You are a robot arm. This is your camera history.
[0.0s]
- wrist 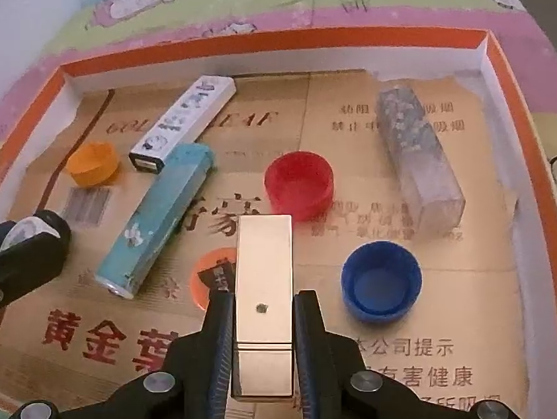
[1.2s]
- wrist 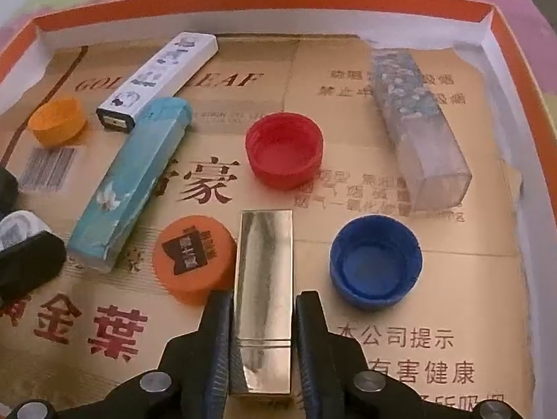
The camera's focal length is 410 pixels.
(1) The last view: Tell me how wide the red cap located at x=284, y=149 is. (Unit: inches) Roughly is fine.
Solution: About 1 inch
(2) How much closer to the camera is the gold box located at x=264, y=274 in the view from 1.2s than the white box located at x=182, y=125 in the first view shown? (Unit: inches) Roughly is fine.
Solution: 4 inches
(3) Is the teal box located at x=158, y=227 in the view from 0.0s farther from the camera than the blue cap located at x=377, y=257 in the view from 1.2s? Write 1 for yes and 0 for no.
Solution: 1
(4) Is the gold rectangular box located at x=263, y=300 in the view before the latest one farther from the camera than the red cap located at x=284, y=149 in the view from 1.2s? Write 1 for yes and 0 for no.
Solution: 0
